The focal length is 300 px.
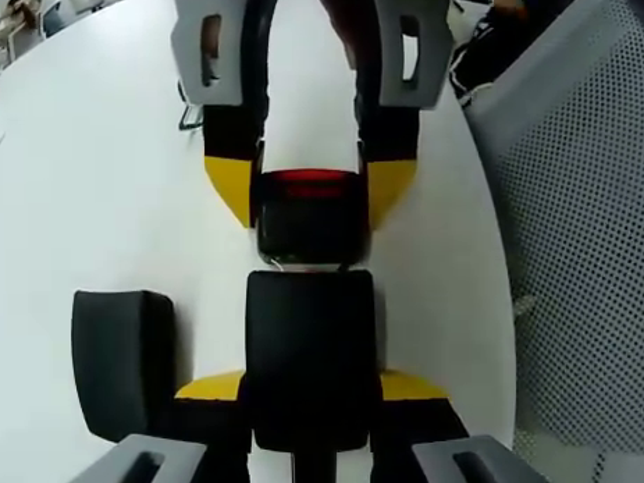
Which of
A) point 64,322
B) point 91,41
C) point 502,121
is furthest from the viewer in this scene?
point 91,41

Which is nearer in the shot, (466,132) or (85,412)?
(85,412)

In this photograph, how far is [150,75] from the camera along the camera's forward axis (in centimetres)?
21.4

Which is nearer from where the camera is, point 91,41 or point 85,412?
point 85,412

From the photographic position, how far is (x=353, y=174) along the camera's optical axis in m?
0.140

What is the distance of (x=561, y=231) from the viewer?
0.154 m

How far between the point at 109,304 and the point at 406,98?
5.92 inches

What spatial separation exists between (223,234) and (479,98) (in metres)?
0.217

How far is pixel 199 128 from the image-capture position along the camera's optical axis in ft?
0.605

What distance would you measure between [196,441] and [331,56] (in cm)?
27.1

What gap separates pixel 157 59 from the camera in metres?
0.226

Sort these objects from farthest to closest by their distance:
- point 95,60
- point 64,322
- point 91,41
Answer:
point 91,41 > point 95,60 > point 64,322

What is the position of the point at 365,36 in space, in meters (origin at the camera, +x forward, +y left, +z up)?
(0.086, -0.016, 0.072)

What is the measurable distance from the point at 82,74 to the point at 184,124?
238 mm

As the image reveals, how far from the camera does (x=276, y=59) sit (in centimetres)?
21.9

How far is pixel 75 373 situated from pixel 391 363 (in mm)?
154

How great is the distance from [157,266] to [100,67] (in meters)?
0.288

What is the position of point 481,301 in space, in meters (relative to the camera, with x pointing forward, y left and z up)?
(0.144, -0.088, -0.033)

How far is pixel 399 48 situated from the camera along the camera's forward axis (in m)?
0.081

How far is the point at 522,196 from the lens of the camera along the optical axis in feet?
0.611

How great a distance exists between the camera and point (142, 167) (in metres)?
0.171

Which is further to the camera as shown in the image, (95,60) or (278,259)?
(95,60)

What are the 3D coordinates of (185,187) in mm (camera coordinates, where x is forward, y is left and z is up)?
(165, 83, 33)
